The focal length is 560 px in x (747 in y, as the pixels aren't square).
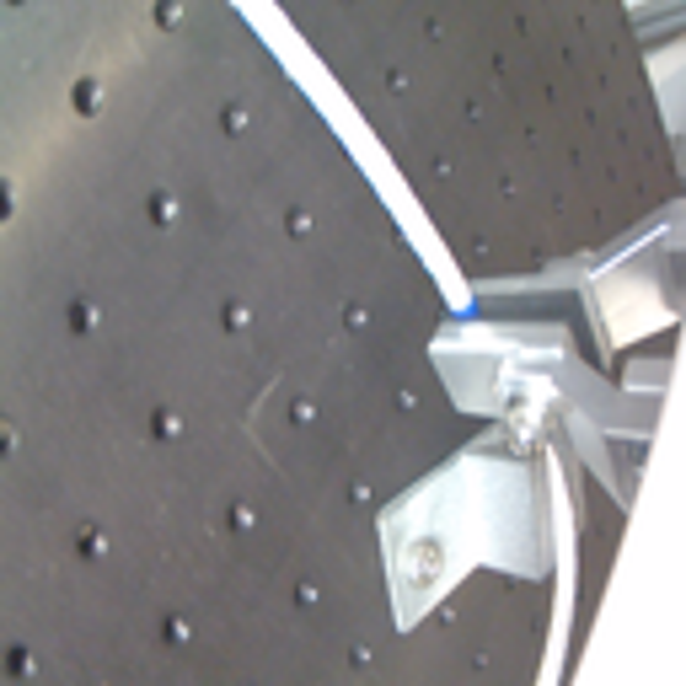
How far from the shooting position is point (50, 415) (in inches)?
4.01

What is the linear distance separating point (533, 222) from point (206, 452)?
0.138m

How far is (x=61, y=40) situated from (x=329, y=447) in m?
0.096

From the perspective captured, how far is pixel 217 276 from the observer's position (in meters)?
0.125

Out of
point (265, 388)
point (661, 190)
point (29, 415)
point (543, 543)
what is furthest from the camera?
point (661, 190)

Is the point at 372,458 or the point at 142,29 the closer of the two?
the point at 142,29

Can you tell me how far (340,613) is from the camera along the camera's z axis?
0.143 m

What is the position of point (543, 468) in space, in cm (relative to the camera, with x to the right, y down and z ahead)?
(5.9, 2.8, 15.4)

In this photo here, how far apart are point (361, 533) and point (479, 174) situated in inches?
3.77

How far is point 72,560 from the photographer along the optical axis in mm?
103

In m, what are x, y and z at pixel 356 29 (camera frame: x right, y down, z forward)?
(0.005, -0.066, 0.150)

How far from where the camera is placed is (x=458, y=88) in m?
0.175

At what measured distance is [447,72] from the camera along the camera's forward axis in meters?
0.172

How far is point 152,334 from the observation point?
115mm

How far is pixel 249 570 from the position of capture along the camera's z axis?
12.8cm

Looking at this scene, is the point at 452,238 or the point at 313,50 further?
the point at 452,238

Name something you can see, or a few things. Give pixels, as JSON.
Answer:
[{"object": "cable", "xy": [351, 147]}]

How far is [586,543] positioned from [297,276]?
16.5 centimetres
